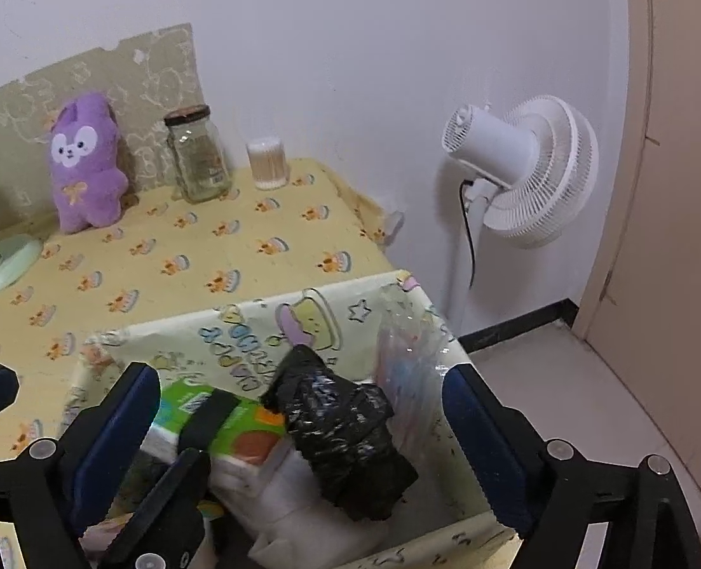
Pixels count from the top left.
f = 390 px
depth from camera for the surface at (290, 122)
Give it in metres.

About 0.635 metres from the camera.

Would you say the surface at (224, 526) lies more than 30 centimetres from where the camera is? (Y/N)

N

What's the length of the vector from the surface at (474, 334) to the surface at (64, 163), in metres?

Around 1.139 metres.

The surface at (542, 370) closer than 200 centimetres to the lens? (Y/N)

Y

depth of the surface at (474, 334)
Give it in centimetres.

The surface at (474, 334) sits about 117.5 centimetres away.

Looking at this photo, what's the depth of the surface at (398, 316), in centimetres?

That's 23.1 centimetres.

